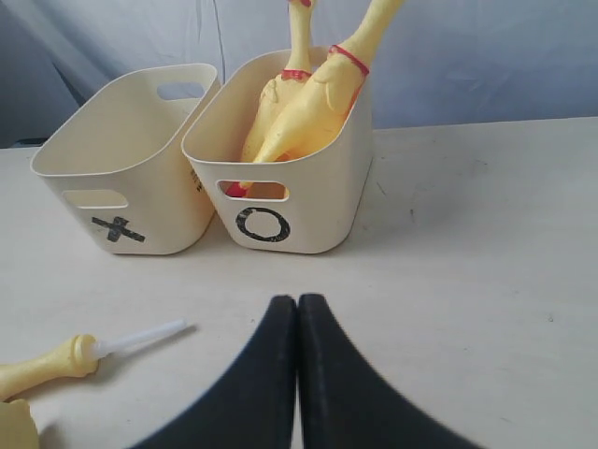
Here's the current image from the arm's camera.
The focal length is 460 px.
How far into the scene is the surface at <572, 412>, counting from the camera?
about 35.2 centimeters

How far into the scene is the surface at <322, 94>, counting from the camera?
about 47.2 centimeters

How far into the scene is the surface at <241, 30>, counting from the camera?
about 80.0 centimeters

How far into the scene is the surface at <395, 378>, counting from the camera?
about 40.3 centimeters

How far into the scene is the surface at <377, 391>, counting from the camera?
about 7.3 centimeters

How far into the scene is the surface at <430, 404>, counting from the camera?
about 38.0 centimeters

